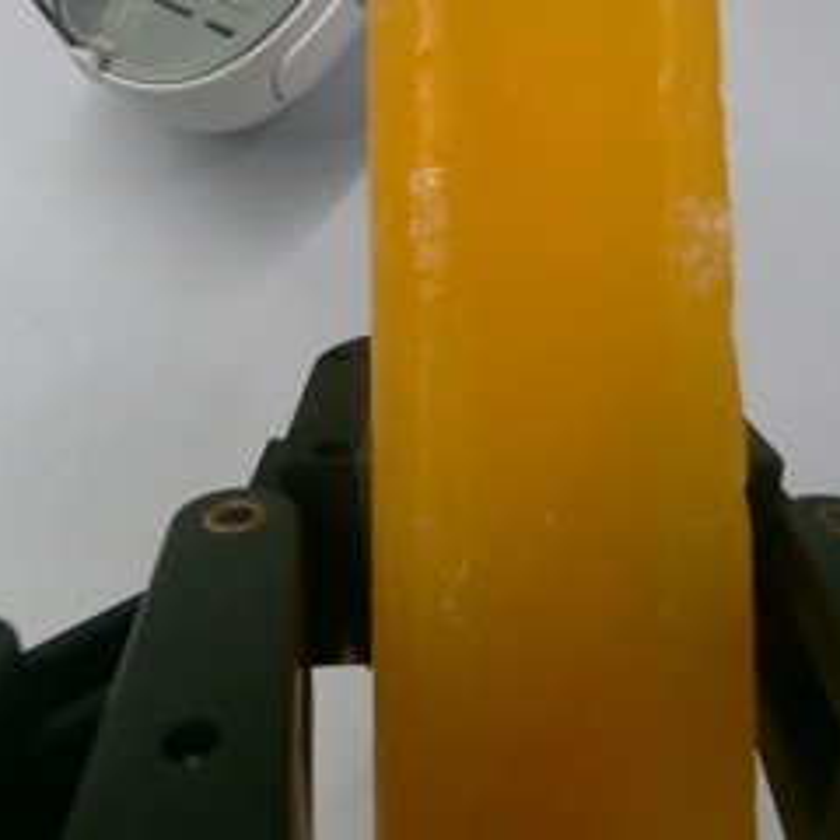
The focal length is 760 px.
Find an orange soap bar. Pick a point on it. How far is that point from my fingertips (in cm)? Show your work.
Where the fingertips would meet: pixel (481, 387), depth ≈ 10.8 cm
Orange soap bar: pixel (565, 558), depth ≈ 7.1 cm
Forward = object depth − fingertip depth = 7.1 − 10.8 = -3.7 cm
Right of the fingertips ≈ 0.6 cm
Down from the fingertips ≈ 1.7 cm
Total distance = √(forward² + right² + down²) = √((-3.7)² + 0.6² + 1.7²) = 4.1 cm
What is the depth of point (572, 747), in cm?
6.9
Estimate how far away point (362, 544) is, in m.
0.084
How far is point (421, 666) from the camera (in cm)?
7.0
